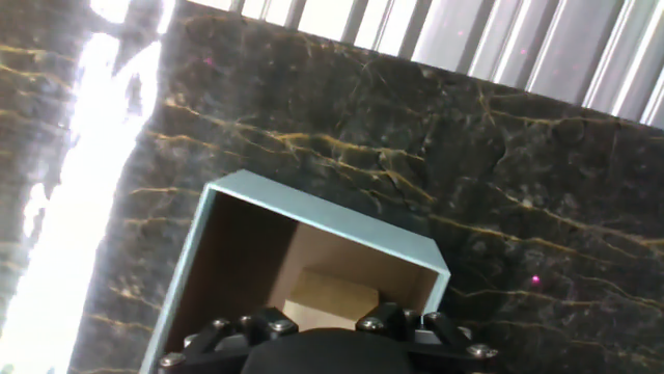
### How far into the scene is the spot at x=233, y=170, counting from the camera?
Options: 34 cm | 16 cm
34 cm

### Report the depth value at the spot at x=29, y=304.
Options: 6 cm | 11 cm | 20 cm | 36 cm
36 cm

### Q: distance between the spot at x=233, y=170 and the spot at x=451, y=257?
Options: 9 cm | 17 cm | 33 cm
17 cm

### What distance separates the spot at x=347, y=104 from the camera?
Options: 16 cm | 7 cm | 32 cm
32 cm

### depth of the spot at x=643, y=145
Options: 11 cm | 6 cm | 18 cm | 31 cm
31 cm

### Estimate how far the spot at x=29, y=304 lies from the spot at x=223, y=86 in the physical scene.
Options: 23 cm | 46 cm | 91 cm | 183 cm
23 cm

